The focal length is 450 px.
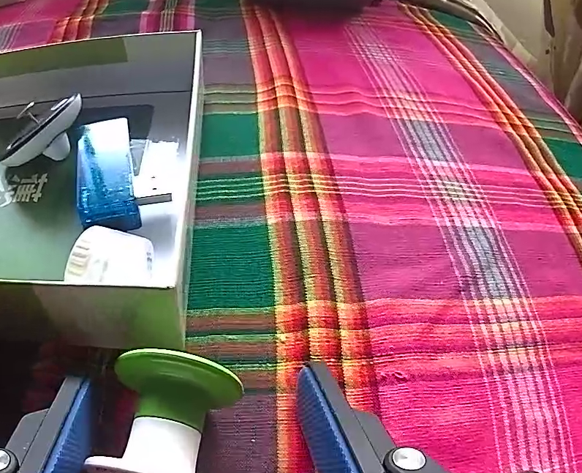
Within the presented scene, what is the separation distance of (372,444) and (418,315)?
2.72 inches

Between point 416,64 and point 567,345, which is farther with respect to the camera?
point 416,64

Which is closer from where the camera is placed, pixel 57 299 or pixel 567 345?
pixel 57 299

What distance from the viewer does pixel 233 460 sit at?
0.363 ft

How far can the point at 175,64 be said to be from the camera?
203 millimetres

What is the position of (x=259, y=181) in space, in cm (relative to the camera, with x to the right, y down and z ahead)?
(-1.2, -2.2, 18.3)

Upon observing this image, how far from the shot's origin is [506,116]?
248 mm

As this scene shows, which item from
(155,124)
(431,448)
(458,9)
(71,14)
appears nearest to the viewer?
(431,448)

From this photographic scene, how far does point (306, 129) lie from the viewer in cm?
21.1

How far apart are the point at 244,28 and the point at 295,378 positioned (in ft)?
0.81

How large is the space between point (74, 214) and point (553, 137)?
0.27 meters

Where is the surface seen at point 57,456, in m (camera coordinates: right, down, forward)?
(-0.043, 0.042, 0.070)

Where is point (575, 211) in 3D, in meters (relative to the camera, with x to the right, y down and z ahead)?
(0.148, -0.014, 0.197)

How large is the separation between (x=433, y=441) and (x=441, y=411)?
0.034 feet

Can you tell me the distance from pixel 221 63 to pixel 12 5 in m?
0.28

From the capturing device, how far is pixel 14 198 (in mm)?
162

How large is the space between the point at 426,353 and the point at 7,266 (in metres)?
0.15

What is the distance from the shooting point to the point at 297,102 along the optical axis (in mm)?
223

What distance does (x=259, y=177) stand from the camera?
0.18 metres

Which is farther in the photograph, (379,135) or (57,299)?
(379,135)

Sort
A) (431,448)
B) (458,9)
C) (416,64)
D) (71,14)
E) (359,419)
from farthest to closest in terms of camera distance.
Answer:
(458,9), (71,14), (416,64), (431,448), (359,419)

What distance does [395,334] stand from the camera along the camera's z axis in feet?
0.47

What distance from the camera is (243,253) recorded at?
0.517ft
